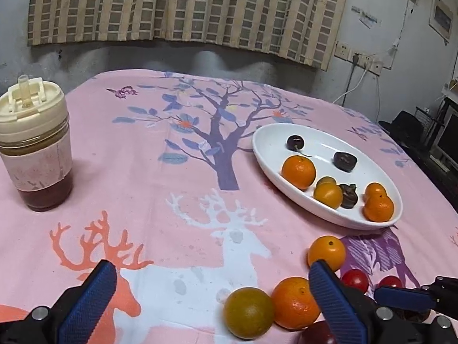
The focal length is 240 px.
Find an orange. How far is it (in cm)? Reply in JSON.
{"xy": [297, 170], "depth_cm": 28.6}
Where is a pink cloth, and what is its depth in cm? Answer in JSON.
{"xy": [159, 143], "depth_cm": 34.6}
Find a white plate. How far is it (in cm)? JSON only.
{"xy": [271, 152], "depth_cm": 36.4}
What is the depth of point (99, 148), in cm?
30.9
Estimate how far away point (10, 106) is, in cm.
15.1
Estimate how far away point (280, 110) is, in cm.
53.5
